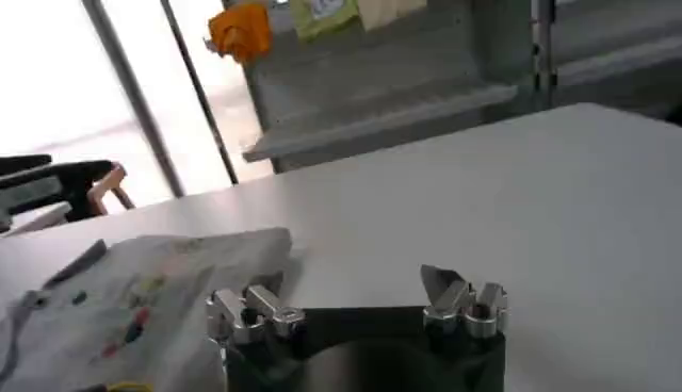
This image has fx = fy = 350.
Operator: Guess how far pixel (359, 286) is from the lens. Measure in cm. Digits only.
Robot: 29.4
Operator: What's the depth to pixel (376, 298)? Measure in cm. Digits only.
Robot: 27.3
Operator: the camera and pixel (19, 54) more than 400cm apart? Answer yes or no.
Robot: No
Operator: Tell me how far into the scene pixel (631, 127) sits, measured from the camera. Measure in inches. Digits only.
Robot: 17.3
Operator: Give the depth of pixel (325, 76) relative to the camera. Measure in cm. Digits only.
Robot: 145.0
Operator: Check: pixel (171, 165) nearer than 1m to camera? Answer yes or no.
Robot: No
